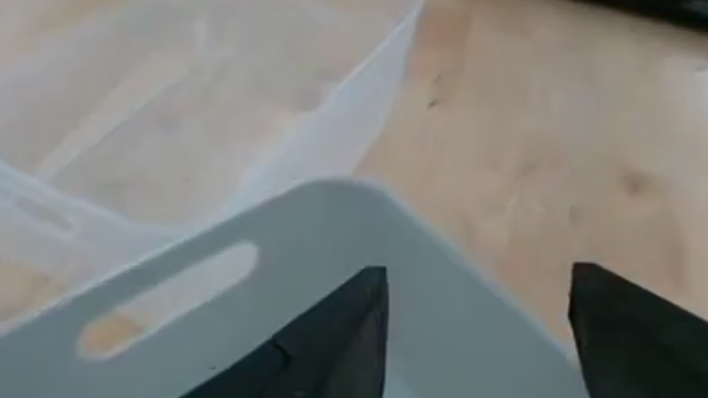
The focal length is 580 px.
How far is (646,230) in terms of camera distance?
30.3 cm

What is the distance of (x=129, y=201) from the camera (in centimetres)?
28.7

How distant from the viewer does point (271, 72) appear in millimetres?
365

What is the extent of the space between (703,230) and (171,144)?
295 mm

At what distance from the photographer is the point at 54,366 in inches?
6.80

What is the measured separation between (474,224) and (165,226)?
149 mm

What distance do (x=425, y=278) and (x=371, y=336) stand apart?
104mm

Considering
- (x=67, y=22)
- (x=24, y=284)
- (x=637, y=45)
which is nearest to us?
(x=24, y=284)

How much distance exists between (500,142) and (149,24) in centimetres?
23.8

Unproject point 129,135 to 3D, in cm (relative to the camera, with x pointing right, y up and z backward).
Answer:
(-11.6, 3.4, -31.7)

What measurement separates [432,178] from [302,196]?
0.453ft

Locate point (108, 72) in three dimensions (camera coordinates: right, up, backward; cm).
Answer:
(-14.0, 7.3, -35.0)

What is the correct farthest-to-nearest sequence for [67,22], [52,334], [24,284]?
[67,22] > [24,284] > [52,334]

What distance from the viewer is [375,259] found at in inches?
7.99

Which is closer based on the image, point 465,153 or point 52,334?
point 52,334

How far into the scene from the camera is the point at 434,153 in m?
0.33

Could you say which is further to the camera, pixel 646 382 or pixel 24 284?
pixel 24 284

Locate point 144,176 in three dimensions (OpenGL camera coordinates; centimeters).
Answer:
(-10.2, 1.1, -29.9)

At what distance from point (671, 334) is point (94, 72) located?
0.35 meters

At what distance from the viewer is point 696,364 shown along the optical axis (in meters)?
0.06

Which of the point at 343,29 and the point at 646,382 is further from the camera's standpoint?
the point at 343,29

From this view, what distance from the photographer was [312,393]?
6.3cm

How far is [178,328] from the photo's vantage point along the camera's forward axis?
7.97 inches
